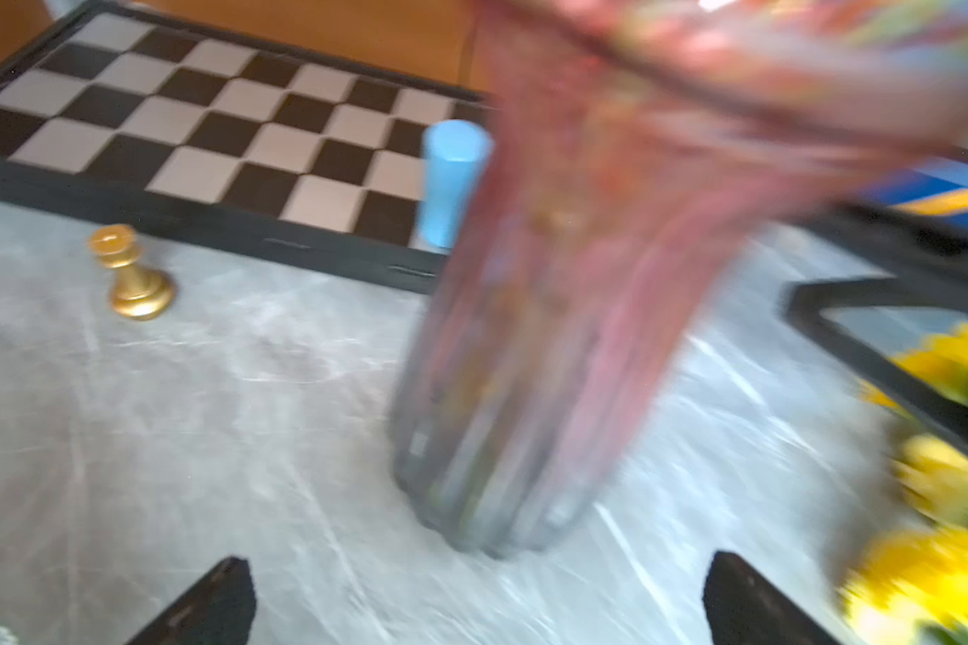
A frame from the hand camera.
sideways offset of the gold pawn from fingertips - Left 17.5 centimetres
tip-to-chessboard @ (198, 133) offset - Left 16.7 centimetres, up 5.0 centimetres and forward 23.1 centimetres
approach-axis distance from the jaw tips to the gold pawn - 16.0 centimetres
